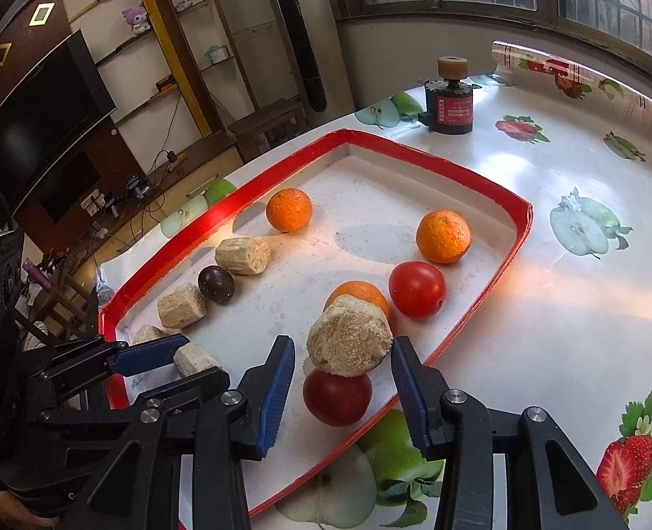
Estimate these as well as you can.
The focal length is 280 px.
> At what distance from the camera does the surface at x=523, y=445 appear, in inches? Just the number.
2.0
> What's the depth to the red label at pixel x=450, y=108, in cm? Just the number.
25.7
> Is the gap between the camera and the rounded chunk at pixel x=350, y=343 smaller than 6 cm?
No
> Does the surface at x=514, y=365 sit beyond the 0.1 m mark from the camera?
Yes
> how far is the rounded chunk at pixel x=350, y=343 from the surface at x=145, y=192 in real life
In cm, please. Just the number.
180.5
